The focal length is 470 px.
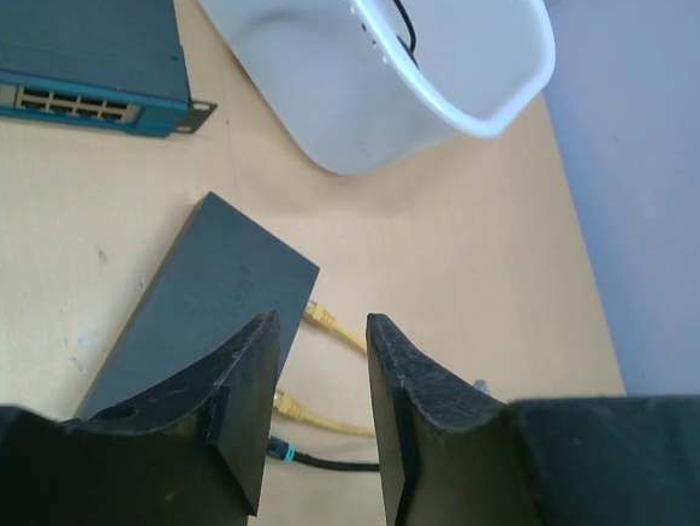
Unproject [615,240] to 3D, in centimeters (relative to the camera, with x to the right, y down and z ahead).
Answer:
(40.8, -3.5, 72.7)

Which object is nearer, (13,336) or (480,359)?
(13,336)

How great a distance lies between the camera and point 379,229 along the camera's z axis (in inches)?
17.40

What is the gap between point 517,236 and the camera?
1.981 ft

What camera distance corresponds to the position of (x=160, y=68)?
29.0cm

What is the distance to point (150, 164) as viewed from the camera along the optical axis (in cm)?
31.4

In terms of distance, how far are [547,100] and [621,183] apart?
0.192 metres

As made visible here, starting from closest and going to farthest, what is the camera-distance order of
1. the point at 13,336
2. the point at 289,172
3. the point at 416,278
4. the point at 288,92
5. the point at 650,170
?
1. the point at 13,336
2. the point at 288,92
3. the point at 289,172
4. the point at 416,278
5. the point at 650,170

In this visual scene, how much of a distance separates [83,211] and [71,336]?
0.075 m

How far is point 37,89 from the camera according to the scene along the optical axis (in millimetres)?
245

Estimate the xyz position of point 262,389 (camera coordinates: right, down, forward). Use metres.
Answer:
(-0.023, 0.033, 0.123)

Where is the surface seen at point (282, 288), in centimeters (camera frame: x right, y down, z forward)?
(-4.7, 1.8, 32.7)

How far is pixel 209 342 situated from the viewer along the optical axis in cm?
28.4

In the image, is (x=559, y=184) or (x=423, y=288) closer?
(x=423, y=288)

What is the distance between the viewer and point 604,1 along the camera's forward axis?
740 mm

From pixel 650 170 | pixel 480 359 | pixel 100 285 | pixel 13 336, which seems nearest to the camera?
pixel 13 336

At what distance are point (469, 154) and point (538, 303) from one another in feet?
0.673

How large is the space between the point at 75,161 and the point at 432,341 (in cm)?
32.6

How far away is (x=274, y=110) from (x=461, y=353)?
0.948 ft

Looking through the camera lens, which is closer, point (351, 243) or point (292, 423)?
point (292, 423)

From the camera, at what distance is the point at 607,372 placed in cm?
66.9

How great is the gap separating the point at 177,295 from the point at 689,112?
725mm

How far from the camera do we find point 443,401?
0.258 ft
